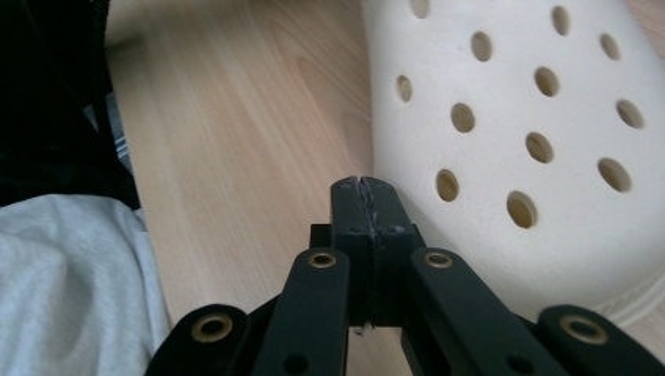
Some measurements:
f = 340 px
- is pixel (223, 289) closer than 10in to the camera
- Yes.
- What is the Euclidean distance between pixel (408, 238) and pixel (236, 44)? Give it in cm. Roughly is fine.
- approx 22cm
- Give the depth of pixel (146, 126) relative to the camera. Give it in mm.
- About 226mm.
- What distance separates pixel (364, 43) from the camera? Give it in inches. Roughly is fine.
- 8in or so.
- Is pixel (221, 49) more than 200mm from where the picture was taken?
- Yes.
